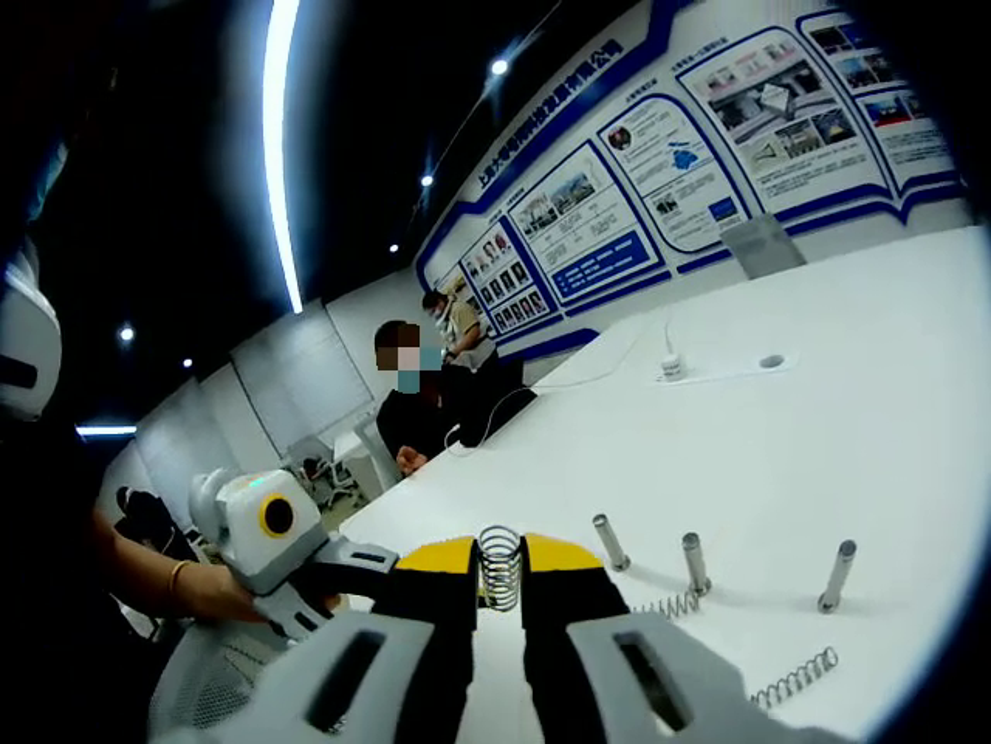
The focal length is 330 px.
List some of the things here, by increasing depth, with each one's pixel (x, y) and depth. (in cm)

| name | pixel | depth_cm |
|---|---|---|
| silver metal pin | [700, 583] | 15.6 |
| silver metal pin | [618, 558] | 22.3 |
| white plug | [672, 365] | 47.1 |
| white chair | [380, 456] | 135.5 |
| blue white wall poster | [686, 192] | 156.9 |
| blue white wall poster | [578, 225] | 237.0 |
| blue white wall poster | [507, 290] | 349.5 |
| white chair | [330, 481] | 378.7 |

